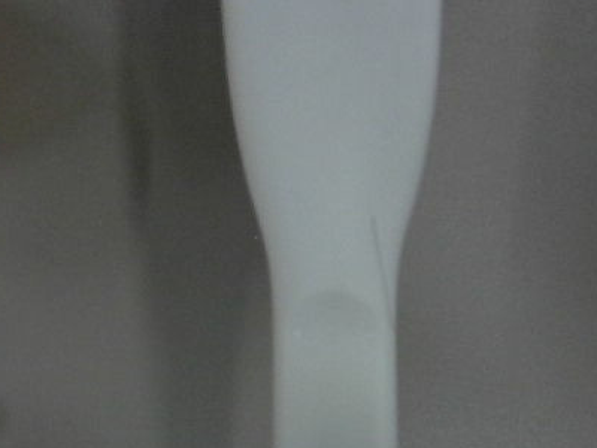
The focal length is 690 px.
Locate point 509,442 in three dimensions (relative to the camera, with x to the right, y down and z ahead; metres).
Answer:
(0.081, 0.084, 0.268)

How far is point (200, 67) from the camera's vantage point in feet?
0.79

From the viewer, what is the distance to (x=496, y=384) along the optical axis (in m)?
0.26

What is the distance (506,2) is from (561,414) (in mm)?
153

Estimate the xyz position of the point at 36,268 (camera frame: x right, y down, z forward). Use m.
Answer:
(-0.100, 0.017, 0.258)

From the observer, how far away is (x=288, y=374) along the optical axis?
0.403ft

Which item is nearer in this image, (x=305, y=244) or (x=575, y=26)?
(x=305, y=244)

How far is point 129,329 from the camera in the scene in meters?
0.26

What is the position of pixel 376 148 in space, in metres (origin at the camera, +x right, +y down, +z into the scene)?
(0.014, -0.014, 0.126)

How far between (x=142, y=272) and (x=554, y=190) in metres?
0.15

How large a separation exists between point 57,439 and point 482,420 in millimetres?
168

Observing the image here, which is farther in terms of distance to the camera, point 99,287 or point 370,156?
point 99,287

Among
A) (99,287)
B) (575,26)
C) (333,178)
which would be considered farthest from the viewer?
(99,287)

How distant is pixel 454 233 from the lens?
0.25m

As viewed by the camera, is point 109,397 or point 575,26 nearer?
point 575,26

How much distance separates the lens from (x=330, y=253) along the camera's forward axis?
0.12m

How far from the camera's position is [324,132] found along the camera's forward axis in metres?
0.12

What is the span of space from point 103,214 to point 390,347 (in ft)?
0.51

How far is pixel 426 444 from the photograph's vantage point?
269 millimetres

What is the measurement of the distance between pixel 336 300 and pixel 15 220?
17.3cm

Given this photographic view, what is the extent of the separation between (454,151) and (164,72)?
0.11m

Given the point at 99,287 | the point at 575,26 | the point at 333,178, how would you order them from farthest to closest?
the point at 99,287
the point at 575,26
the point at 333,178

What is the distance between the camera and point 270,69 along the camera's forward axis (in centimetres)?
11.8
